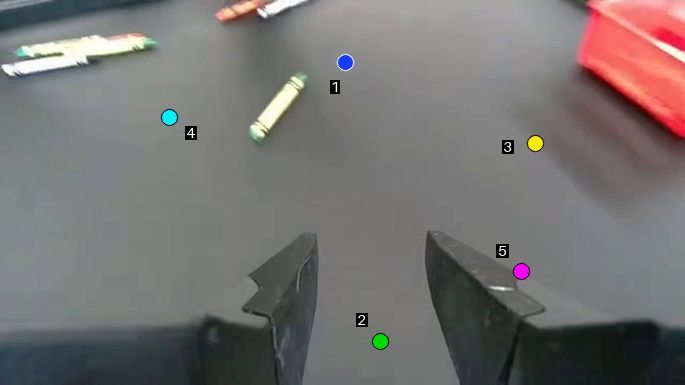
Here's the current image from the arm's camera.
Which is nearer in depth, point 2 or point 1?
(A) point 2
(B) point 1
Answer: A
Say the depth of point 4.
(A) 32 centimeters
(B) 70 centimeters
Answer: A
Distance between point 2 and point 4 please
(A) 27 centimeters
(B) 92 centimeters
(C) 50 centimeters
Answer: A
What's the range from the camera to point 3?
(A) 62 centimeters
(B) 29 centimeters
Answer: B
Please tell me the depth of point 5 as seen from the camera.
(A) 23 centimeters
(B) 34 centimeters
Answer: A
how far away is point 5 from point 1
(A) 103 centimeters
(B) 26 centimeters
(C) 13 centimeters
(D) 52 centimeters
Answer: B
